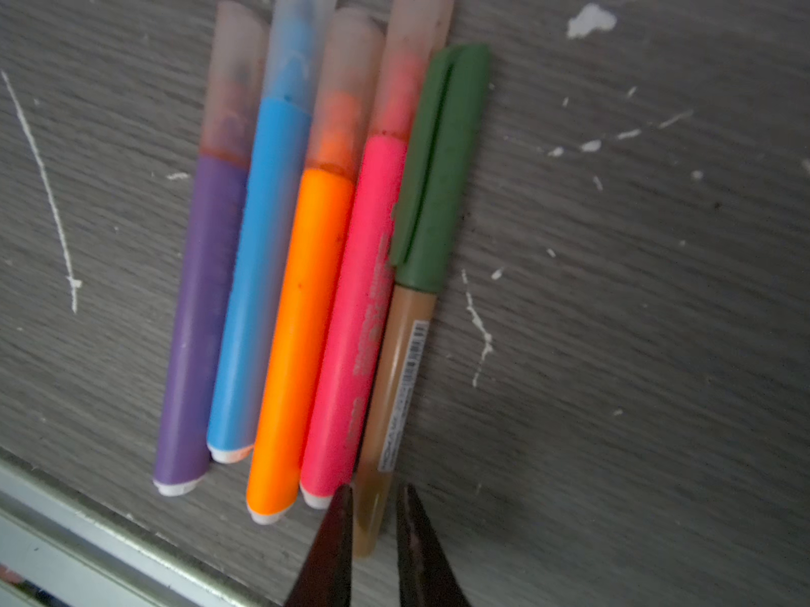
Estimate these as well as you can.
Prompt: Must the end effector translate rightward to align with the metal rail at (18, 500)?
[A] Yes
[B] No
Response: [B]

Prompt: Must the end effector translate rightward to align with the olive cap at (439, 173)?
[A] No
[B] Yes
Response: [B]

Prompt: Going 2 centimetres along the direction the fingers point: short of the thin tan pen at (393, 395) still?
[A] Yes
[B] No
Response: [B]

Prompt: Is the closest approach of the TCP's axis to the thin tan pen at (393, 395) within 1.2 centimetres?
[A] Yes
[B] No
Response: [B]

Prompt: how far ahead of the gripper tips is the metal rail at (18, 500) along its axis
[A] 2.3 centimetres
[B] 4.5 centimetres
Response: [A]

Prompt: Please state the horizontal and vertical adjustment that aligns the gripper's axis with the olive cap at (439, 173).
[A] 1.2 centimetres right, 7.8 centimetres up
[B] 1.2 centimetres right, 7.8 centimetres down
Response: [A]

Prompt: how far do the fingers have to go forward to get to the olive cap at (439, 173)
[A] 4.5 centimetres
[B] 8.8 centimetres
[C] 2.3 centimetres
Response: [C]

